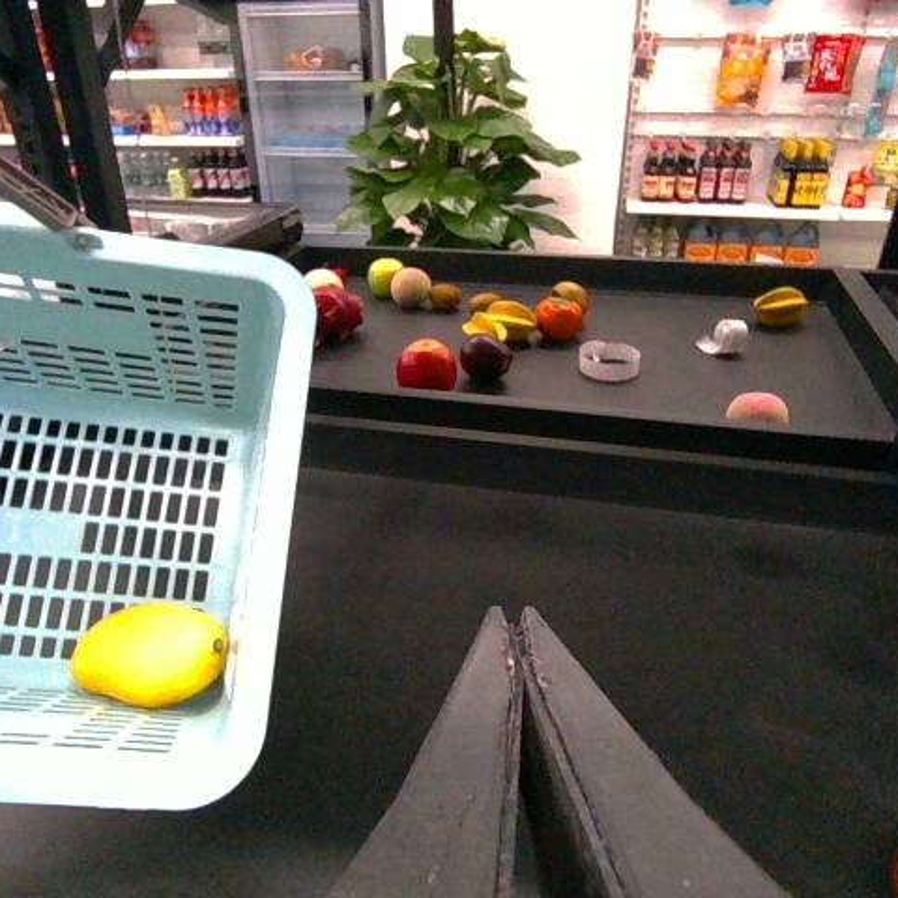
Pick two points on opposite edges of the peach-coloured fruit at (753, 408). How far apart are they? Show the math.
Real size ≈ 8.0 cm
Endpoints: (726, 408), (788, 408)
Apparent size = 788 − 726 = 62 px
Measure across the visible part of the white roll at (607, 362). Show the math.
Real size ≈ 9.9 cm
Endpoints: (578, 360), (639, 365)
Apparent size = √((639 − 578)² + (365 − 360)²) = 61 px
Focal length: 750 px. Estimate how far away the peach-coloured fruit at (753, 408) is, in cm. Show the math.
Depth = focal length × real size ÷ apparent size = 750 × 8.0 ÷ 62 = 96.8 cm
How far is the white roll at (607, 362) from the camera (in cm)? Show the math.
Depth = focal length × real size ÷ apparent size = 750 × 9.9 ÷ 61 = 121.7 cm
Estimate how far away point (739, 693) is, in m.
0.652
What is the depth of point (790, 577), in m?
0.780
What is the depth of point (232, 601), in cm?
51.2
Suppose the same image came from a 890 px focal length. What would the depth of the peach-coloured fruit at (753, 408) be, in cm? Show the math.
Depth = focal length × real size ÷ apparent size = 890 × 8.0 ÷ 62 = 114.8 cm
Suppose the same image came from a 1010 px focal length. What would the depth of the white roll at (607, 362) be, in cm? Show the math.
Depth = focal length × real size ÷ apparent size = 1010 × 9.9 ÷ 61 = 163.9 cm
